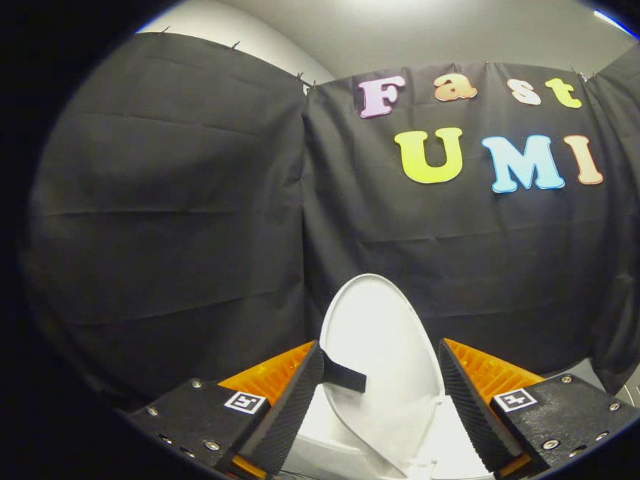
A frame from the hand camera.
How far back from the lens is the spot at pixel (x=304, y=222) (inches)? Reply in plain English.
Along the camera's viewing axis, the spot at pixel (x=304, y=222) is 48.3 in out.
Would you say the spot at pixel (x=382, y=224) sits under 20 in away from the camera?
No.
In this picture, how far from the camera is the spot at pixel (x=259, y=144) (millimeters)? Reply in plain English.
The spot at pixel (x=259, y=144) sits 1104 mm from the camera.
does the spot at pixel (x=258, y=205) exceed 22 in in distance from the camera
Yes.
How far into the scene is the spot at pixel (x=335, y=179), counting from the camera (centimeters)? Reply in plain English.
The distance between the lens and the spot at pixel (x=335, y=179) is 118.1 cm.
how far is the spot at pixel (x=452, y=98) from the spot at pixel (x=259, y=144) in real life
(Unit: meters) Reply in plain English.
Measured in 3D, the distance from the spot at pixel (x=259, y=144) to the spot at pixel (x=452, y=98) is 1.056 m.
